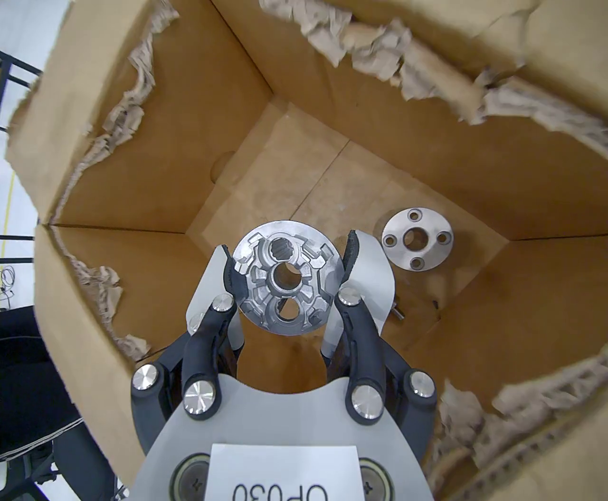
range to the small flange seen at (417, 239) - 8.1 in
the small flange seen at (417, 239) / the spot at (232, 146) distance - 9.3 in
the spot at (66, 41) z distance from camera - 6.9 in
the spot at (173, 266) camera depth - 9.9 in
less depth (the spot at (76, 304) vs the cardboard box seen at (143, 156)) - The spot at (76, 304)
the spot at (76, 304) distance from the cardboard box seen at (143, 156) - 5.4 in
